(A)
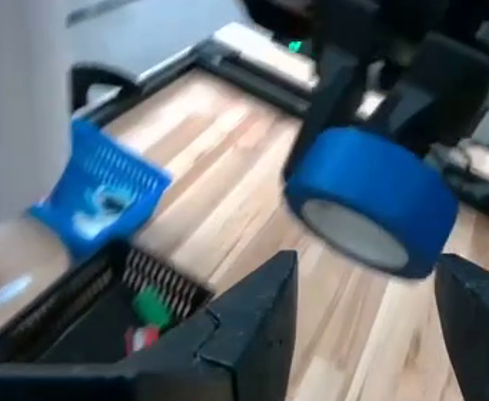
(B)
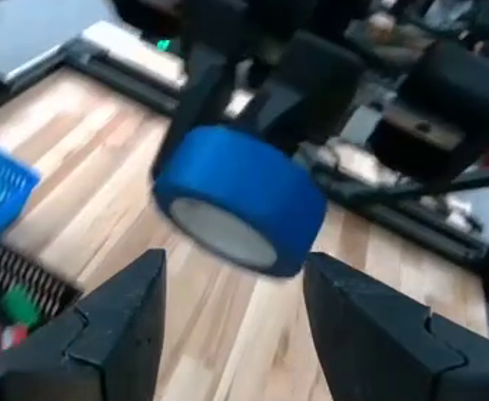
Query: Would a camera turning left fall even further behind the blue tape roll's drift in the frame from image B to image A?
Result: yes
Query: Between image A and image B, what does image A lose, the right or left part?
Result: right
